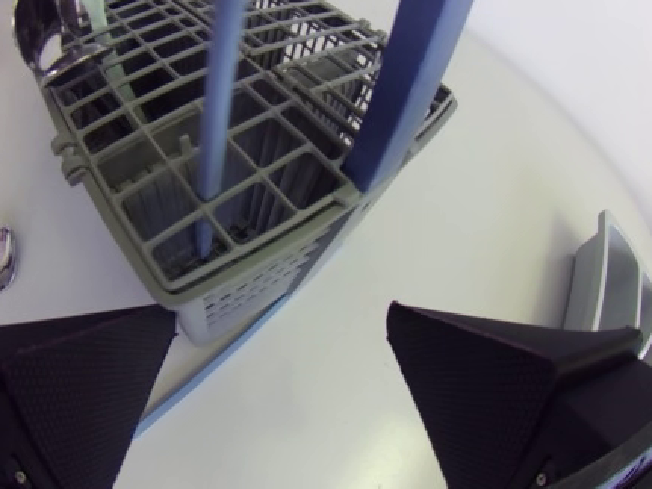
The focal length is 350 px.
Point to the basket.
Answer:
(232, 167)

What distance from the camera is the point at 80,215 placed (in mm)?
186

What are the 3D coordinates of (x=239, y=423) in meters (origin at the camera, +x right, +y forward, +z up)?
(-0.045, 0.169, -0.100)

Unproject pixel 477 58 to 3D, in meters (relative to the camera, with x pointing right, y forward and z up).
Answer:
(0.245, 0.442, 0.281)

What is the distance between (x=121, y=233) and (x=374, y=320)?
0.563 ft

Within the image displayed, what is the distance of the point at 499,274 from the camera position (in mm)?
266

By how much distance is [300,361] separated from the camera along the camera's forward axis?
0.636 ft

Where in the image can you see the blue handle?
[413,65]

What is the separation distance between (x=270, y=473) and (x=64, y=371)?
15.3cm

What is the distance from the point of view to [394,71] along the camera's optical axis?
0.075m

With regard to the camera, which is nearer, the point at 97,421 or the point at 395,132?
the point at 97,421

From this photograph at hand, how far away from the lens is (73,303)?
0.164 meters

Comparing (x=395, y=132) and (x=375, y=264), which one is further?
(x=375, y=264)

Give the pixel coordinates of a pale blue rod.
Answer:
(217, 96)

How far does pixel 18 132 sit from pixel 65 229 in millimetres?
120

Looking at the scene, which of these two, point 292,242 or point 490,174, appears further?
point 490,174

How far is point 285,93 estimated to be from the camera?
0.376ft

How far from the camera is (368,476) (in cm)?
17.4

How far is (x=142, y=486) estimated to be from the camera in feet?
0.444

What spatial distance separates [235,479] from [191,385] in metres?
0.061
